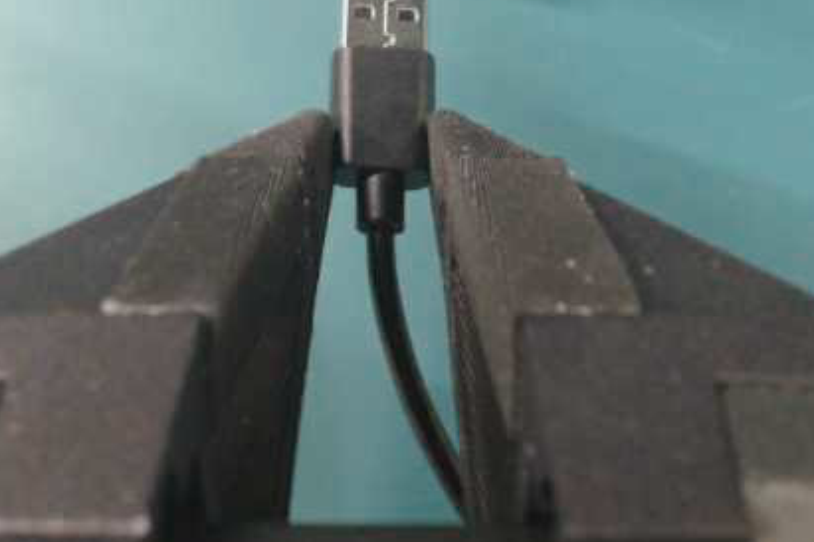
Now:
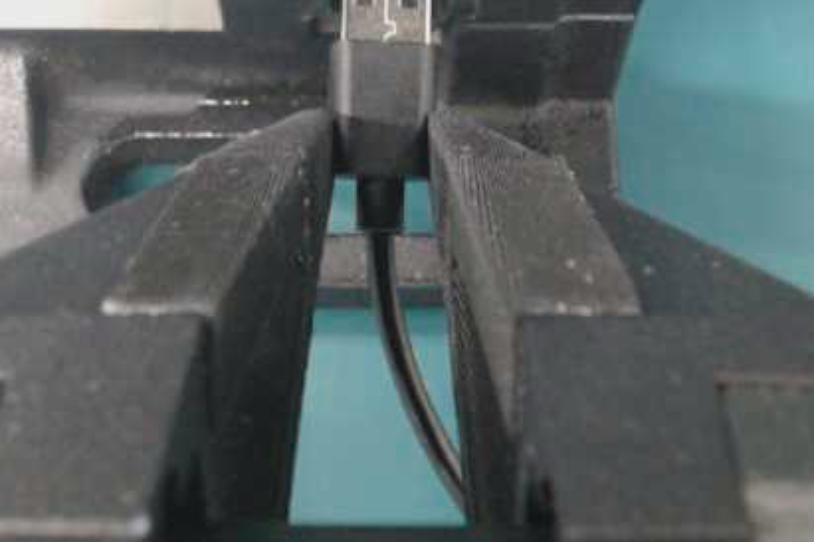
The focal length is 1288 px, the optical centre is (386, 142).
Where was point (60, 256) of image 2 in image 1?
on the gripper
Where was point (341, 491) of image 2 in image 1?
[292, 63]
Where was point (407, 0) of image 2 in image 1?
moved
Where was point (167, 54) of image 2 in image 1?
out of view
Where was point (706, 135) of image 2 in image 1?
out of view
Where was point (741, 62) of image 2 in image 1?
out of view
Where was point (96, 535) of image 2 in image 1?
on the gripper
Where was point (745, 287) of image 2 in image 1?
on the gripper
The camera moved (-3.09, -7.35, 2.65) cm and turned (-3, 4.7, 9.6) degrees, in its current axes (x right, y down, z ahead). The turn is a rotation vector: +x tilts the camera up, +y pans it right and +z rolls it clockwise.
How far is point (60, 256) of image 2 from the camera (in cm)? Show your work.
In image 1: it moves with the camera, so can't triangulate
Estimated depth ≈ 10.0 cm
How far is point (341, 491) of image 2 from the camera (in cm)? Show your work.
In image 1: (292, 63)
Lens distortion: small
With the camera's turn undone = (292, 63) rotated by (3, -4.7, -9.6) degrees = (167, 20)
Disparity in y = 20 - 491 = -471 px
Pixels from centre = 20 - 142 = -122 px
Depth = (focal length * move down - pixels from centre * move ahead) / disparity = (1288 * (-7.35) - (-122) * 2.65) / (-471) = (-9466.8 - (-323.3)) / (-471) = -9143.5 / (-471) = 19.4 cm
